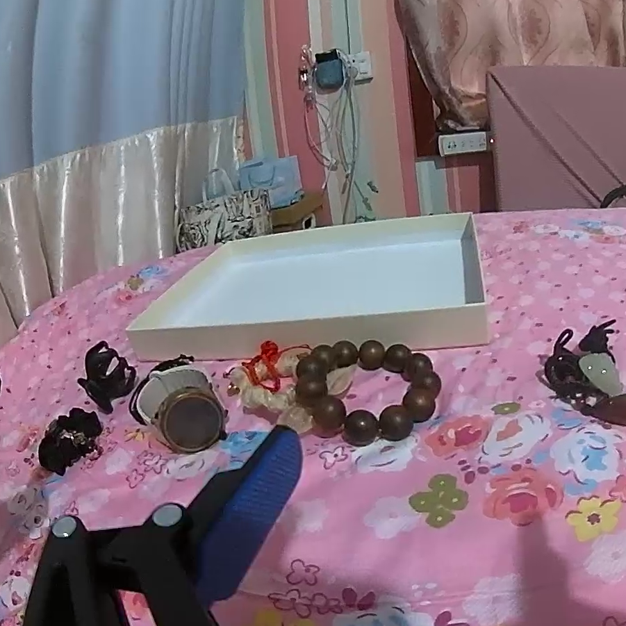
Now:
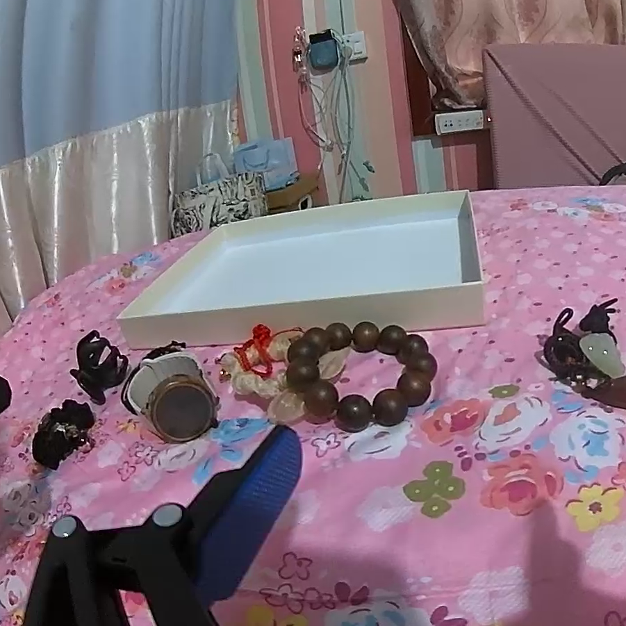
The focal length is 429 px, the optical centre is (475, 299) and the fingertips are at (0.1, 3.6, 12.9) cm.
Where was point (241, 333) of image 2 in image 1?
[249, 349]
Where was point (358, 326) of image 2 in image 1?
[365, 344]
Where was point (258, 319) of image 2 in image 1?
[265, 336]
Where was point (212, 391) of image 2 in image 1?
[221, 404]
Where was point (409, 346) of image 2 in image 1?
[414, 364]
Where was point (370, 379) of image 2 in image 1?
[376, 395]
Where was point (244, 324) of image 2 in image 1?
[251, 340]
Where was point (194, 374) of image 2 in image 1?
[204, 386]
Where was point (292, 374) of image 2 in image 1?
[301, 389]
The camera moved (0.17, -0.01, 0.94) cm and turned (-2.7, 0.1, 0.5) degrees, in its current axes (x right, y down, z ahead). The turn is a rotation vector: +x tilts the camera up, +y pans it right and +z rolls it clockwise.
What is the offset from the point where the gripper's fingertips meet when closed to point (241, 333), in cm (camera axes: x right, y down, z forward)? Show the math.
Same point in image 1: (249, 349)
Lens distortion: too large to triangulate
Depth by eye ≈ 29.0 cm
Right of the camera ≈ -17.8 cm
Down from the camera ≈ 2.6 cm
From the fingertips = (right, down, depth) - fingertips = (-17.8, 2.6, 29.0) - (0.1, 3.6, 12.9) = (-17.9, -1.0, 16.1) cm
Between the fingers? no
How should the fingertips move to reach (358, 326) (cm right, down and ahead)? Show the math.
Same point in image 1: (365, 344)
Lens distortion: small
Corrected for the turn = (365, 344) rotated by (2.7, -0.1, -0.5) degrees = (365, 325)
Parallax in x = 365 - 358 = 7 px, too small to triangulate
Depth by eye ≈ 27.6 cm
Right of the camera ≈ -7.7 cm
Down from the camera ≈ 1.7 cm
From the fingertips = (right, down, depth) - fingertips = (-7.7, 1.7, 27.6) - (0.1, 3.6, 12.9) = (-7.8, -1.9, 14.7) cm
Between the fingers? no
